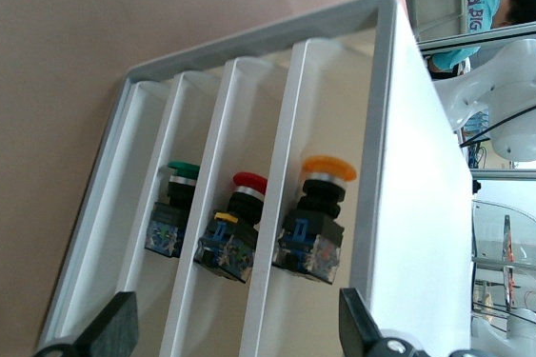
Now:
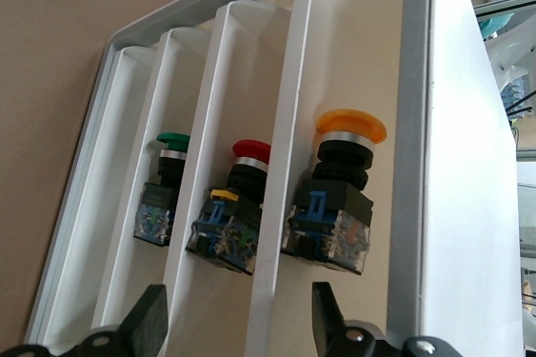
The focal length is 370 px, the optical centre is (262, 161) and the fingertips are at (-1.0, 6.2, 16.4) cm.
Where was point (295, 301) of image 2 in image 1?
[281, 304]
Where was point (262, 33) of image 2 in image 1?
[261, 82]
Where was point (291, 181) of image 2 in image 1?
[282, 210]
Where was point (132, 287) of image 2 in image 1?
[141, 290]
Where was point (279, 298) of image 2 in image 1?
[269, 302]
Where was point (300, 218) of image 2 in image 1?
[287, 239]
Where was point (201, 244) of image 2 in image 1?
[206, 256]
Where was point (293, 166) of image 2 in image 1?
[284, 198]
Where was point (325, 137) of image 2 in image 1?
[309, 176]
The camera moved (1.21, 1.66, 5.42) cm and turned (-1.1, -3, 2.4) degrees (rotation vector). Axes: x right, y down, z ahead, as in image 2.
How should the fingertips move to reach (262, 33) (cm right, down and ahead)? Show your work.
Match in image 1: (261, 82)
Lens distortion: small
Without the rotation = (261, 82) rotated by (1.1, 3, -2.4) degrees = (277, 74)
Shift in y = 74 - 33 = 41 px
Pixels from centre = 74 - 161 = -87 px
Depth = (focal length * move down - pixels from centre * move ahead) / shift = (370 * 1.66 - (-87) * 5.42) / 41 = (614.2 - (-471.54)) / 41 = 1085.74 / 41 = 26.5 cm
Right of the camera = (x - centre x) * depth / focal length = (262 - 262) * 26.5 / 370 = 0.0 cm
Down from the camera = (y - centre y) * depth / focal length = (33 - 161) * 26.5 / 370 = -9.2 cm
Offset = (right, down, depth) - fingertips = (0.0, -9.2, 26.5) - (-1.0, 6.2, 16.4) = (1.0, -15.4, 10.1) cm
Would closing now pinch that exact spot? no
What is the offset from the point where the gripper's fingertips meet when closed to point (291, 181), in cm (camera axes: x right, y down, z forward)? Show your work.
Match in image 1: (282, 210)
Lens distortion: small
Without the rotation = (282, 210) rotated by (1.1, 3, -2.4) degrees = (303, 202)
Shift in y = 202 - 181 = 21 px
Pixels from centre = 202 - 161 = 41 px
Depth = (focal length * move down - pixels from centre * move ahead) / shift = (370 * 1.66 - 41 * 5.42) / 21 = (614.2 - 222.22) / 21 = 391.98 / 21 = 18.7 cm
Right of the camera = (x - centre x) * depth / focal length = (291 - 262) * 18.7 / 370 = 1.5 cm
Down from the camera = (y - centre y) * depth / focal length = (181 - 161) * 18.7 / 370 = 1.0 cm
Offset = (right, down, depth) - fingertips = (1.5, 1.0, 18.7) - (-1.0, 6.2, 16.4) = (2.5, -5.2, 2.3) cm
Would closing now pinch that exact spot? no
